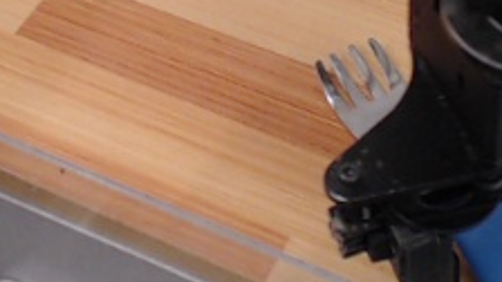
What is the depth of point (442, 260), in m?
0.341
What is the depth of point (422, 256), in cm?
33.6
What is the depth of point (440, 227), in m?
0.338
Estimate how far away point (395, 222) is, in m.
0.335
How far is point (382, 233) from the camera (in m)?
0.341
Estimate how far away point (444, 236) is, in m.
0.336
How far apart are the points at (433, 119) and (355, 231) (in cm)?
3.4
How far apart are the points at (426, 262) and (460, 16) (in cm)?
7.3
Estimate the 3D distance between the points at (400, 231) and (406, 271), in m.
0.012
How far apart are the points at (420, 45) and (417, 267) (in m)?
0.055
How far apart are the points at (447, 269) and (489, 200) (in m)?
0.021
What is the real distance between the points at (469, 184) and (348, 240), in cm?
3.5
